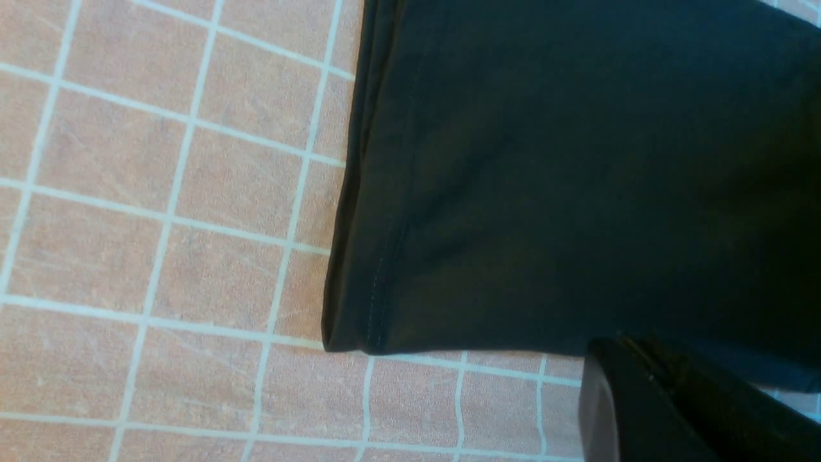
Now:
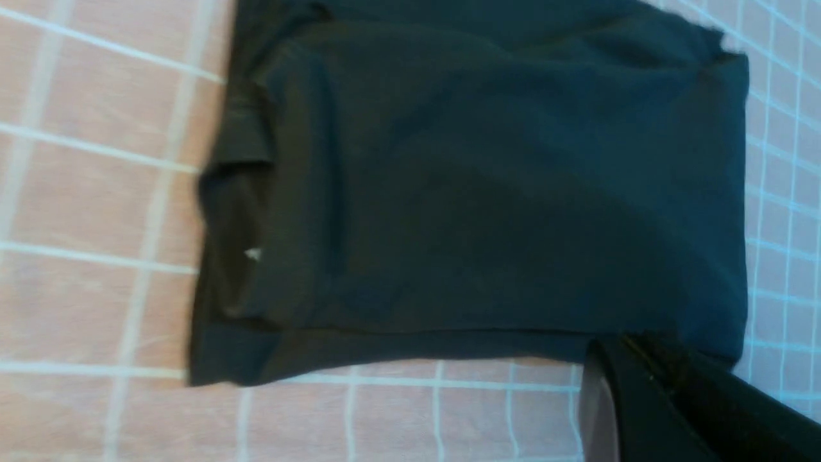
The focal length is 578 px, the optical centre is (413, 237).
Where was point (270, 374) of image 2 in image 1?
[392, 349]
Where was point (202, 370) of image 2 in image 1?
[334, 342]
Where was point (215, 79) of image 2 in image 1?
[347, 77]
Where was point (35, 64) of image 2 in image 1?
[201, 61]
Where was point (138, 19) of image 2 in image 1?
[285, 22]
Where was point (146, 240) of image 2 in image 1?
[289, 221]
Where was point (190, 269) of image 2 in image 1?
[323, 251]
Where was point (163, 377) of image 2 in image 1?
[301, 346]
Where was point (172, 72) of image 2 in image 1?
[313, 70]
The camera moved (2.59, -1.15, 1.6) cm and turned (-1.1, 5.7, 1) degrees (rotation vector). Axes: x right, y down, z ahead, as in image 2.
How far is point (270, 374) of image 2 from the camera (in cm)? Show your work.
In image 1: (392, 349)
Lens distortion: small
Without the rotation = (392, 349) rotated by (1.1, -5.7, -1) degrees = (336, 339)
Shift in x = 336 − 270 = 66 px
Pixels from centre = 336 − 413 = -77 px
Depth = (focal length × move right − pixels from centre × move ahead) ÷ shift = (578 × 2.59 − (-77) × 1.6) ÷ 66 = (1497.02 − (-123.2)) ÷ 66 = 1620.22 ÷ 66 = 24.5 cm
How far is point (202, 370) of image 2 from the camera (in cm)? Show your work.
In image 1: (334, 342)
Lens distortion: small
Without the rotation = (334, 342) rotated by (1.1, -5.7, -1) degrees = (277, 334)
Shift in x = 277 − 202 = 75 px
Pixels from centre = 277 − 413 = -136 px
Depth = (focal length × move right − pixels from centre × move ahead) ÷ shift = (578 × 2.59 − (-136) × 1.6) ÷ 75 = (1497.02 − (-217.6)) ÷ 75 = 1714.62 ÷ 75 = 22.9 cm
